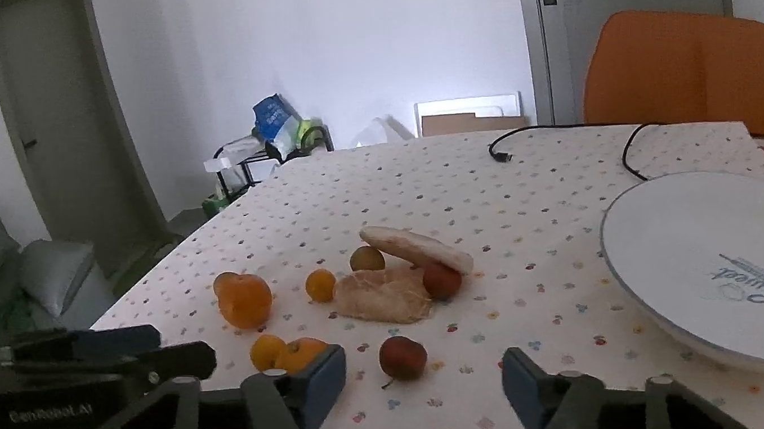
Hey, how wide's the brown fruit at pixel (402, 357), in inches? 1.0 inches
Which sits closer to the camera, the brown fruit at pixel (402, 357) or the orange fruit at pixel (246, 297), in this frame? The brown fruit
